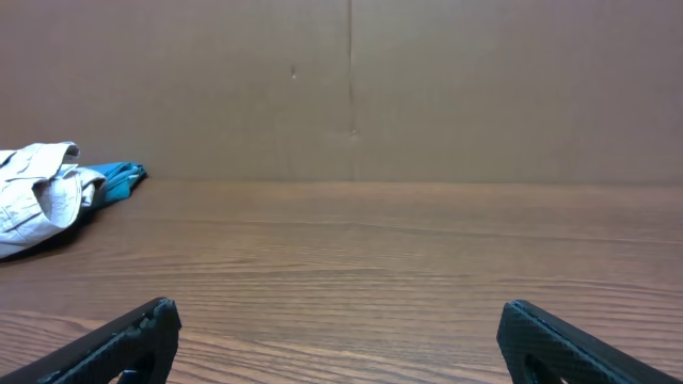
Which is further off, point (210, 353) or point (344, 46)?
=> Point (344, 46).
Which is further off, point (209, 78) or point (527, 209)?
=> Point (209, 78).
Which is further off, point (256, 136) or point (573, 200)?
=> Point (256, 136).
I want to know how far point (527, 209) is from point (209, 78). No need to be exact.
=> Approximately 58 cm.
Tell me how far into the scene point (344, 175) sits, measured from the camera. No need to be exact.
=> Approximately 65 cm.
